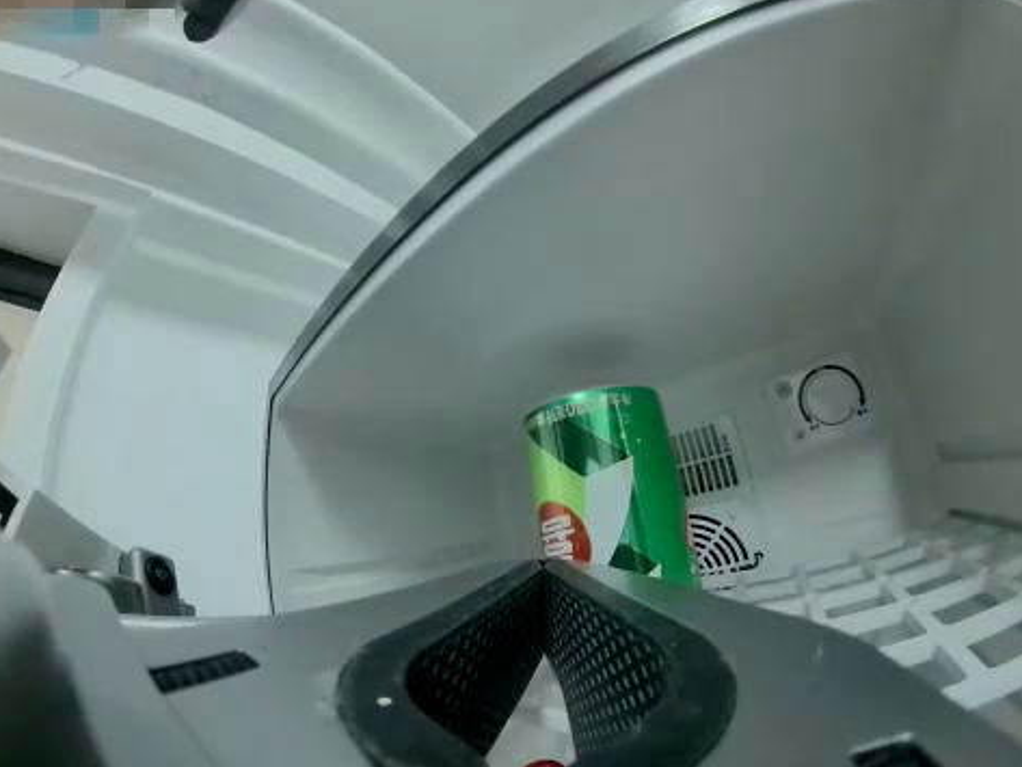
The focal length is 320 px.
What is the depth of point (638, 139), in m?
0.069
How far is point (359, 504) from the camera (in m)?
0.205
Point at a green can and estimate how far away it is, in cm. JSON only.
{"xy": [606, 482], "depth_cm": 11.6}
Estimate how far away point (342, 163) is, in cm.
65.5
